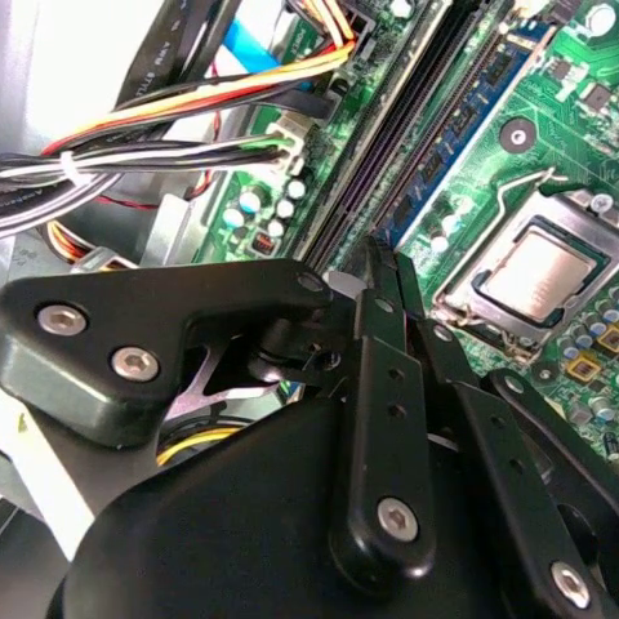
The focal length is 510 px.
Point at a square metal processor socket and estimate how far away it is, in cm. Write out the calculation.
Location: (542, 271)
Opposite edges: (512, 308), (566, 244)
Apparent size = √((566 − 512)² + (308 − 244)²) = 84 px
Actual size ≈ 3.2 cm
Depth = focal length × actual size / apparent size = 510 × 3.2 / 84 = 19.4 cm
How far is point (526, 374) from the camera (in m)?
0.23
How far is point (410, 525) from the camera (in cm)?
6.6
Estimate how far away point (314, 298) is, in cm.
11.7
